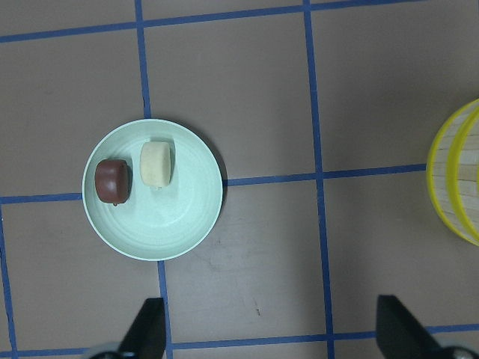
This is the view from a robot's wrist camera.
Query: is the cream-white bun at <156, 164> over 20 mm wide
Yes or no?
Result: yes
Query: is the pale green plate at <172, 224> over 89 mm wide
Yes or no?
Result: yes
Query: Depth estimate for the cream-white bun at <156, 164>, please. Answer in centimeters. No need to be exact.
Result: Approximately 47 cm.
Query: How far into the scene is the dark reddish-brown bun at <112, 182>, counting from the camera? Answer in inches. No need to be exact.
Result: 19 in.
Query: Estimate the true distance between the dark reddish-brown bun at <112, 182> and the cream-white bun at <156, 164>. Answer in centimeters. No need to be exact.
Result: Just about 7 cm.
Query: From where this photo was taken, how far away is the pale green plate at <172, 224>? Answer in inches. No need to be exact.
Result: Looks like 20 in.
